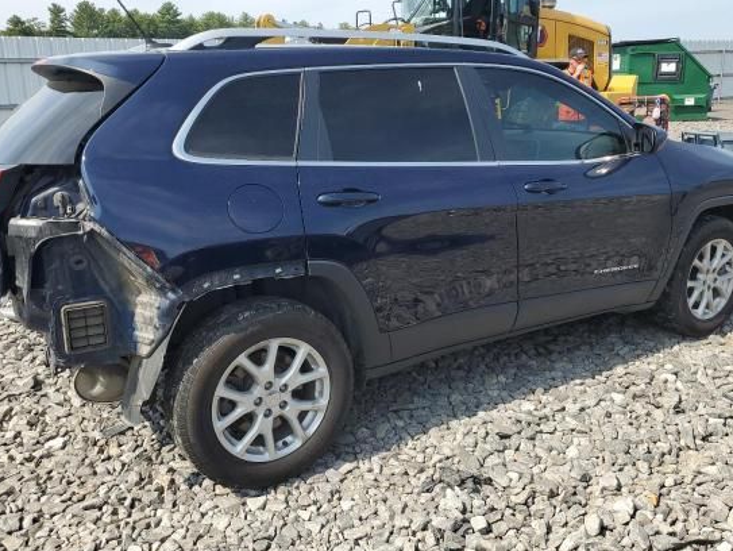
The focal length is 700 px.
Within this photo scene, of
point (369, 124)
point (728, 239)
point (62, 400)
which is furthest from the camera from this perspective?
point (728, 239)

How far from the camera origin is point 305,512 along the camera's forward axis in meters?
2.95

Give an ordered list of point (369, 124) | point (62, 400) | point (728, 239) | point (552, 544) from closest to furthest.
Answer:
point (552, 544) → point (369, 124) → point (62, 400) → point (728, 239)

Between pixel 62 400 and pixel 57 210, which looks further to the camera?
pixel 62 400

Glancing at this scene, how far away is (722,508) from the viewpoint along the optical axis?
2898mm

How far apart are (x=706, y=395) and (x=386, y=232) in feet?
6.75

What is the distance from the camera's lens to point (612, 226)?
12.9 feet

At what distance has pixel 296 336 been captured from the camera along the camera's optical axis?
300 centimetres

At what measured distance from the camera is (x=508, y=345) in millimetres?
4507

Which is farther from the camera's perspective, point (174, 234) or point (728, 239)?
point (728, 239)

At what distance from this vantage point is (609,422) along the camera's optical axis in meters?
3.57

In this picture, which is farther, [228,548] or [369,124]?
[369,124]

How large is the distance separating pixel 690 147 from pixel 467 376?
2.08 m

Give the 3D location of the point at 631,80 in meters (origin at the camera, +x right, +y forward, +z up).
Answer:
(5.10, 13.31, 3.76)

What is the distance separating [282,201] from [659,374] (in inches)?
97.9

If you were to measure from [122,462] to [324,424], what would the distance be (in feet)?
3.18

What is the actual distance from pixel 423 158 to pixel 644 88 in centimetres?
1865

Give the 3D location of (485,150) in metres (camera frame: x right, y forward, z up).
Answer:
(0.61, 3.56, 0.64)

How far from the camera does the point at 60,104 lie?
301 centimetres

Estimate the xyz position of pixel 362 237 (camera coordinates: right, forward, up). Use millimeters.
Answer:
(-18, 3111, 172)

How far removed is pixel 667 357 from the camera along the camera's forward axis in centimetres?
428

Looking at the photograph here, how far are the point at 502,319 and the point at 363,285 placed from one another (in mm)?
920

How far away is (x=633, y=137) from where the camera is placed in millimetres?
4104
